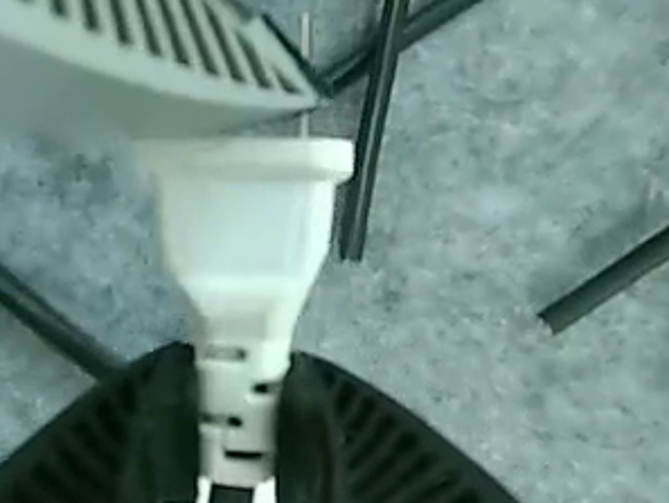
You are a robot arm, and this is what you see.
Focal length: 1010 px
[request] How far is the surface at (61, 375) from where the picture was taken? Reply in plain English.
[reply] It's 18.0 centimetres away.
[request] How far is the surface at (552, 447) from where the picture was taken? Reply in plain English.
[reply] It's 19.1 centimetres away.
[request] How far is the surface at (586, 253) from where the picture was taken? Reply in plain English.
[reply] It's 19.3 centimetres away.
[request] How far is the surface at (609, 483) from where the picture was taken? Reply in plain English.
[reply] It's 19.2 centimetres away.
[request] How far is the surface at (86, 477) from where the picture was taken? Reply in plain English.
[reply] It's 10.0 centimetres away.
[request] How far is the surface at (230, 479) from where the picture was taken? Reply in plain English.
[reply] It's 12.6 centimetres away.
